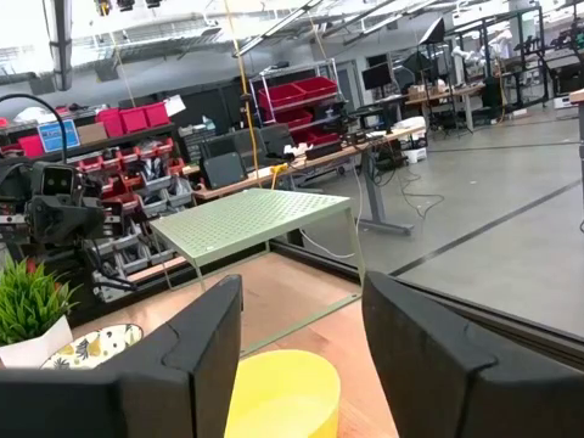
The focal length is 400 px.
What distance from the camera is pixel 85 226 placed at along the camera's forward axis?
0.49 m

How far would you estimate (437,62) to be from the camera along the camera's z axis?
4.67 metres

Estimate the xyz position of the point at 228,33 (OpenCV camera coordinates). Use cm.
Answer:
(-72.2, -207.8, 436.5)

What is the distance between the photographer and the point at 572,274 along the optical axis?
1919 millimetres

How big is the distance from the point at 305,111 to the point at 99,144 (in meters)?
1.99

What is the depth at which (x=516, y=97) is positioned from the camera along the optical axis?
4717 millimetres

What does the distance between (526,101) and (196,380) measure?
5591 millimetres

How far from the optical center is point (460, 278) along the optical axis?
2.11 m

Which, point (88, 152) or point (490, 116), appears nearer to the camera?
point (88, 152)

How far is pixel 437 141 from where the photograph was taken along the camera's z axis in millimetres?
5256

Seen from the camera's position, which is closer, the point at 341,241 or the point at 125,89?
the point at 341,241

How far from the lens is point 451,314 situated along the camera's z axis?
80mm

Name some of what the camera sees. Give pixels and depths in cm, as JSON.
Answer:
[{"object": "yellow bowl", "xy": [284, 389], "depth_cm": 36.9}]

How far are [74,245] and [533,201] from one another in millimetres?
2995

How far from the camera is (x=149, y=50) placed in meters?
4.21

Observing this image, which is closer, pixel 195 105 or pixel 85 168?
pixel 85 168

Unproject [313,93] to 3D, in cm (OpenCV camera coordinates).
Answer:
(18.2, -112.7, 355.8)

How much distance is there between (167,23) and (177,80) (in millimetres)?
587
